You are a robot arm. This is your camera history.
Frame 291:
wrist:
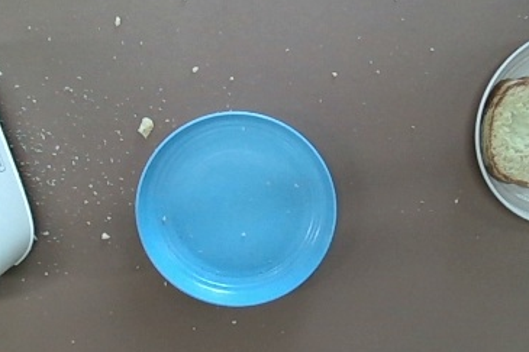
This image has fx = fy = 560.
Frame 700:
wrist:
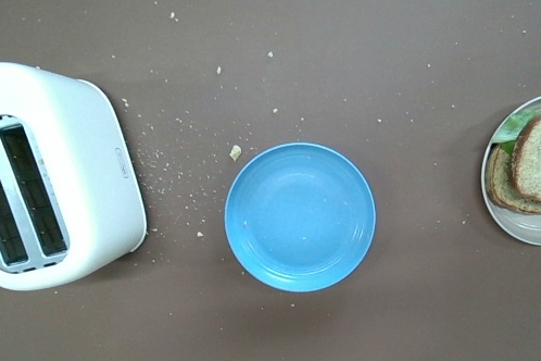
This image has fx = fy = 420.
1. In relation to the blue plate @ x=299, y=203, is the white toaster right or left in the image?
Left.
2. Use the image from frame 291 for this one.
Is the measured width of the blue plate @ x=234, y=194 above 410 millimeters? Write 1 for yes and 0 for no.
0
